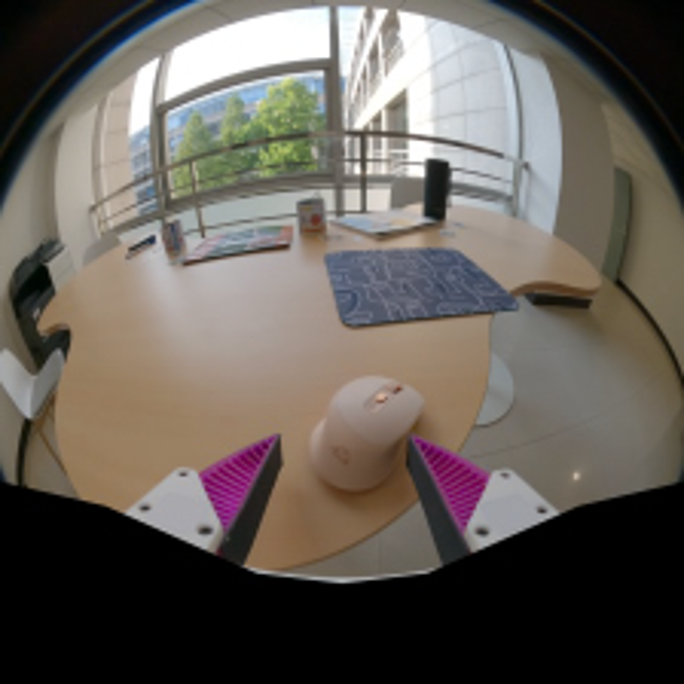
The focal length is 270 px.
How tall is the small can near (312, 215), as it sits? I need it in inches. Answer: Around 3.4 inches.
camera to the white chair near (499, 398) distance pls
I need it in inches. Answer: Around 45.6 inches.
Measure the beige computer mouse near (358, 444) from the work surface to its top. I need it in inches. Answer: Around 1.7 inches.
